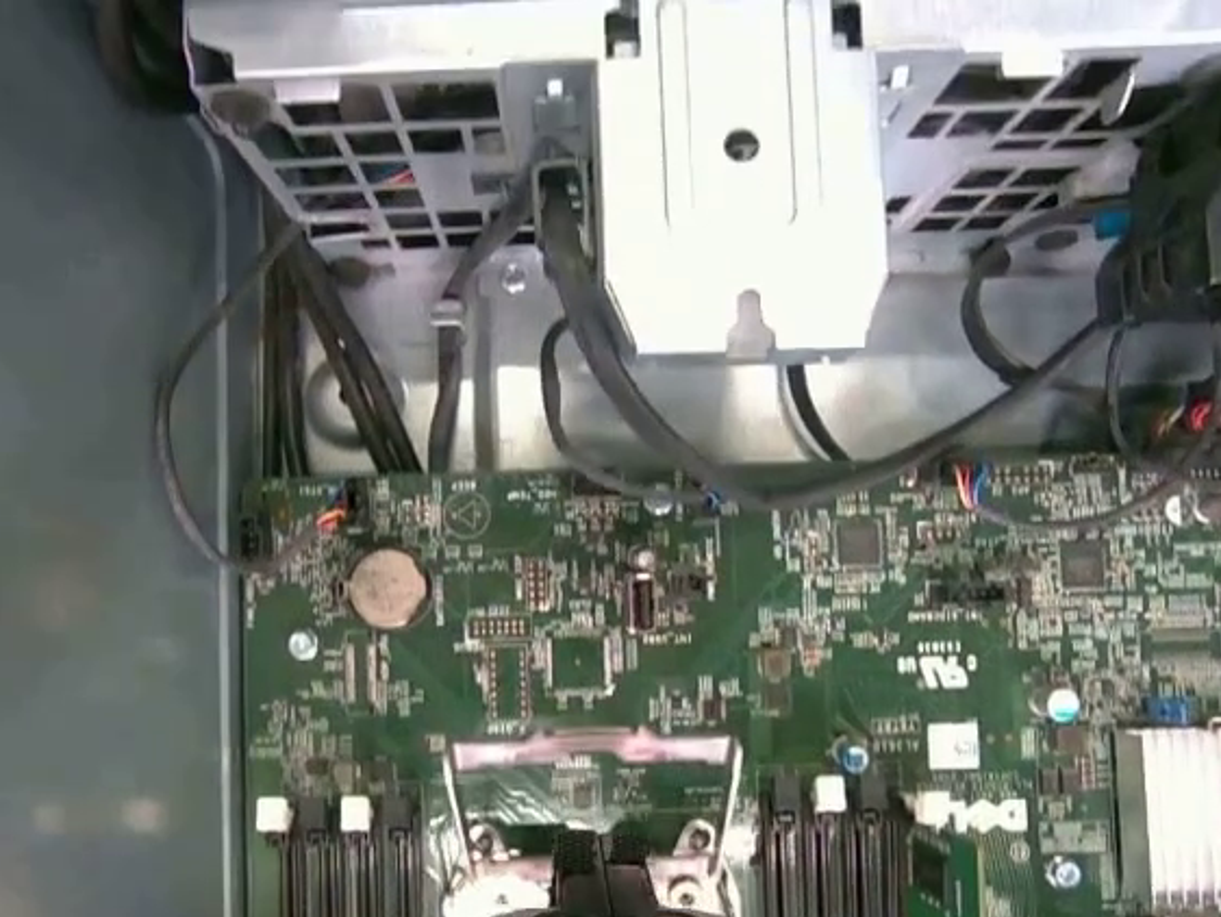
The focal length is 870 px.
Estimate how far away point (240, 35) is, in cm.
15.2
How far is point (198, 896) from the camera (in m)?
0.203
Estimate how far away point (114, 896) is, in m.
0.166
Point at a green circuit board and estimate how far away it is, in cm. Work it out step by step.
Location: (705, 657)
Edges: (247, 732), (1124, 753)
Apparent size = √((1124 - 247)² + (753 - 732)²) = 877 px
Physical size ≈ 22.7 cm
Distance from the camera = focal length × physical size / apparent size = 870 × 22.7 / 877 = 22.5 cm
